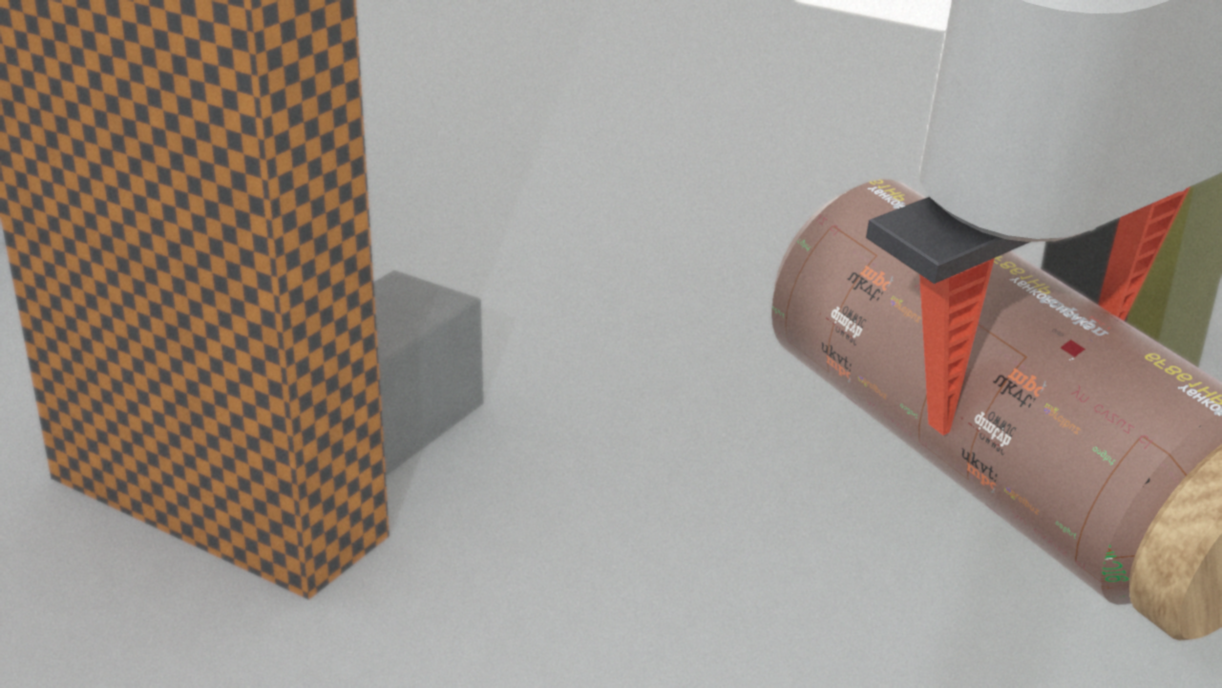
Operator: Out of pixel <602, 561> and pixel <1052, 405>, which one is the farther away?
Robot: That would be pixel <602, 561>.
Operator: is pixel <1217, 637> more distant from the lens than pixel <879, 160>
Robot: No
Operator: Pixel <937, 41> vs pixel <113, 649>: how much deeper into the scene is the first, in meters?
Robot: Looks like 2.23m.
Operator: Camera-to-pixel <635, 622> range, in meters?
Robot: About 2.09m from the camera.
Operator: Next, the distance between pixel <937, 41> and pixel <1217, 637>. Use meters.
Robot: Somewhere around 2.50m.
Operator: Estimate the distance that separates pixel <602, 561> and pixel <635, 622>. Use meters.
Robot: It comes to 0.14m.
